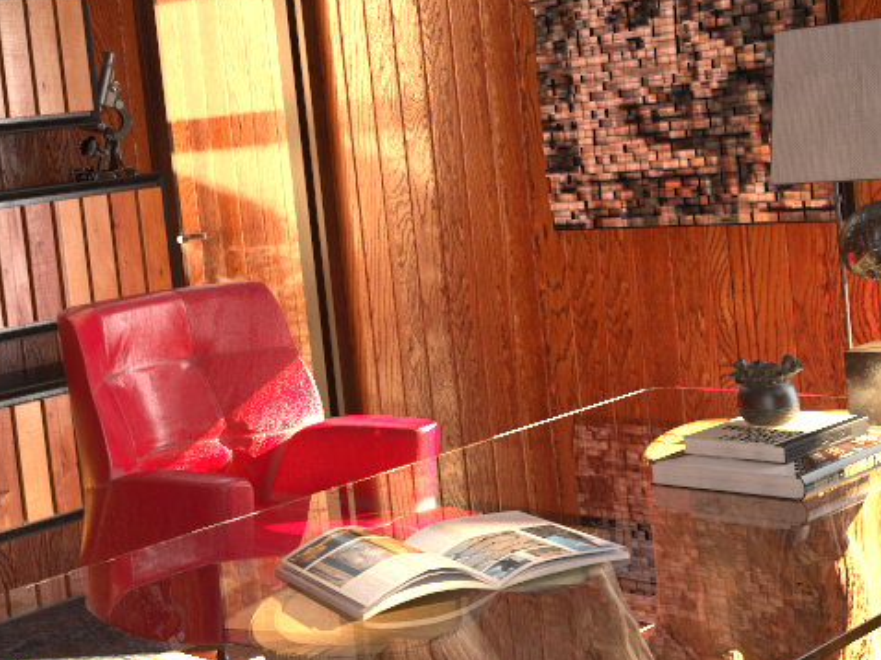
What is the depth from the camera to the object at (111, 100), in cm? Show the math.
Opposite edges: (108, 50), (121, 177)
Actual size across the line of sight ~ 35.8 cm
Apparent size = sqrt((121 - 108)**2 + (177 - 50)**2) = 128 px
Focal length ~ 1630 px
Depth = focal length * actual size / apparent size = 1630 * 35.8 / 128 = 455.9 cm
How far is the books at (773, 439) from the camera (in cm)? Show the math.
Opposite edges: (683, 446), (868, 427)
Actual size across the line of sight ~ 31.2 cm
Apparent size = sqrt((868 - 683)**2 + (446 - 427)**2) = 186 px
Depth = focal length * actual size / apparent size = 1630 * 31.2 / 186 = 273.4 cm
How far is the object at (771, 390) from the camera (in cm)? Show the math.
Opposite edges: (767, 361), (767, 426)
Actual size across the line of sight ~ 11.0 cm
Apparent size = 426 - 361 = 65 px
Depth = focal length * actual size / apparent size = 1630 * 11.0 / 65 = 275.8 cm
